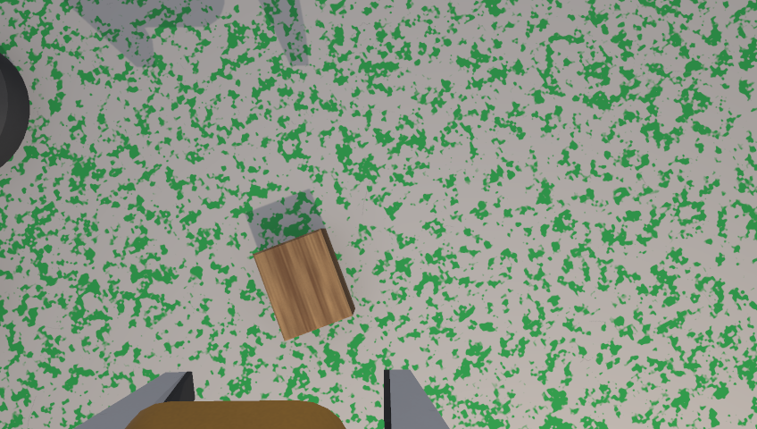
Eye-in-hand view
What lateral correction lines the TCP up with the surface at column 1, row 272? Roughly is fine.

Left 21 cm

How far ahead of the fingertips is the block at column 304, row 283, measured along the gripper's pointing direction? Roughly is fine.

Around 11 cm

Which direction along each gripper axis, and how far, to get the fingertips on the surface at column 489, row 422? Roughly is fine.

Right 10 cm / down 10 cm / forward 11 cm

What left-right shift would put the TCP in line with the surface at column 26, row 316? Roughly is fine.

Left 19 cm

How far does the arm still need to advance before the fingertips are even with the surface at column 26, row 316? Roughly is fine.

Around 13 cm

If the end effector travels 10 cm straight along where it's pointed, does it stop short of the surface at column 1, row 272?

Yep

